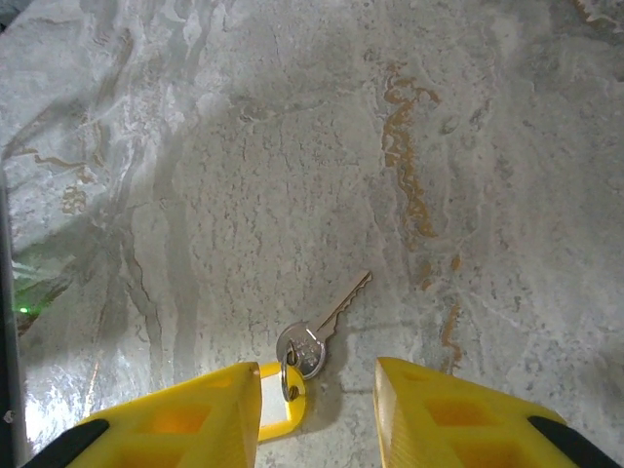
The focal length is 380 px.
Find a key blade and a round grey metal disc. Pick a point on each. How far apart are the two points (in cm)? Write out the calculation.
Key blade: pixel (317, 326), depth ≈ 12.5 cm
Round grey metal disc: pixel (310, 350), depth ≈ 12.3 cm
Gap in the image plane ≈ 0.8 cm
Depth gap = 12.5 - 12.3 = 0.2 cm
Distance = √(gap in the image plane² + depth gap²) = √(0.8² + 0.2²) = 0.8 cm
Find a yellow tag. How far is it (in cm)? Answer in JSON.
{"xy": [283, 416], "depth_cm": 11.9}
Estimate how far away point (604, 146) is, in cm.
10.6
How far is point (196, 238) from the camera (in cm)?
15.9
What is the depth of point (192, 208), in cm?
16.6
